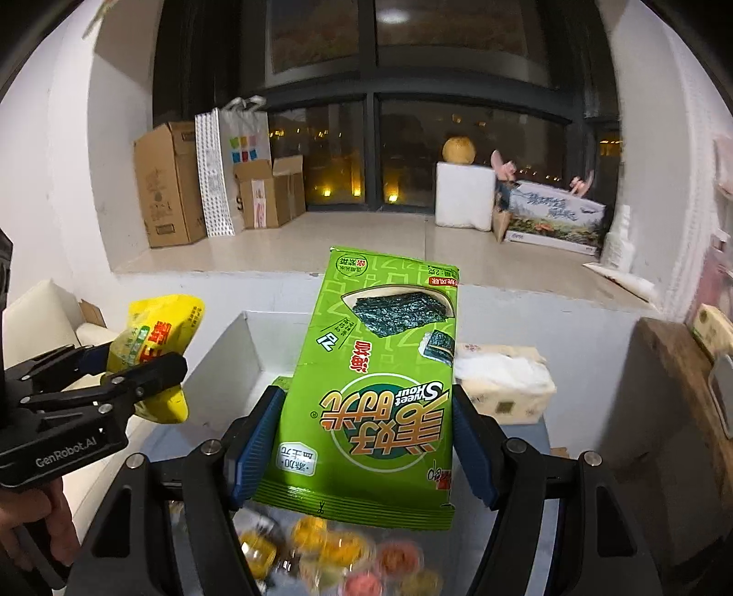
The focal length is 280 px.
For the green seaweed pack at x=380, y=381 versus pixel x=599, y=253, the deeper object is pixel x=599, y=253.
Of pixel x=420, y=449 and the tissue pack at x=504, y=381, the one in front from the camera's view is pixel x=420, y=449.
Measured from the camera, pixel x=160, y=123 is sixty-seven centimetres away.
The tissue pack at x=504, y=381 and the green seaweed pack at x=380, y=381 are twenty-six centimetres apart.
Comparing pixel x=358, y=290 with pixel x=387, y=127, the object at greater depth is pixel x=387, y=127.
Pixel x=311, y=439 and pixel x=420, y=449 sit about four centimetres from each other.
